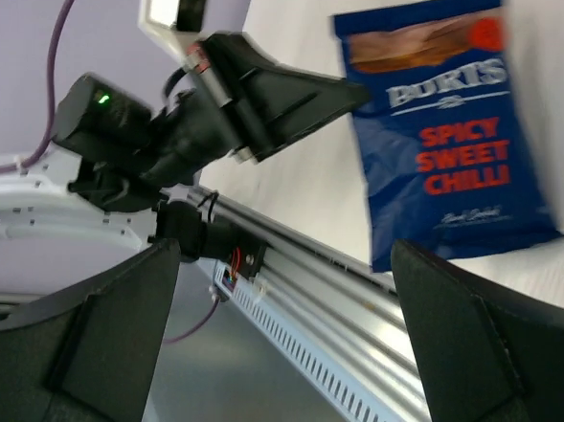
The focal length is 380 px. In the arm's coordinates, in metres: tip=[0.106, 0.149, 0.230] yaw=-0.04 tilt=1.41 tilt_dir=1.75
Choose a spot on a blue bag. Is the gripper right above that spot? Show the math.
Blue bag: pixel (453, 189)
Spot straight below the gripper: (534, 296)
Error right in the picture ≈ -0.008 m
Error up in the picture ≈ 0.068 m
Picture right, in the arm's axes = (cos(yaw), sin(yaw)) = (cos(-0.04), sin(-0.04)) = (0.999, -0.040)
Picture up, in the arm's axes = (-sin(yaw), cos(yaw)) = (0.040, 0.999)
Move = error right × picture right + error up × picture up = -0.008 × (0.999, -0.040) + 0.068 × (0.040, 0.999) = (-0.005, 0.068) m
Goal = tip + move = (0.106, 0.149) + (-0.005, 0.068) = (0.101, 0.217) m
Length of the move = √((-0.005)² + 0.068²) = 0.068 m
Lined up (within 0.02 m)? 0.068 ≥ 0.02, so no
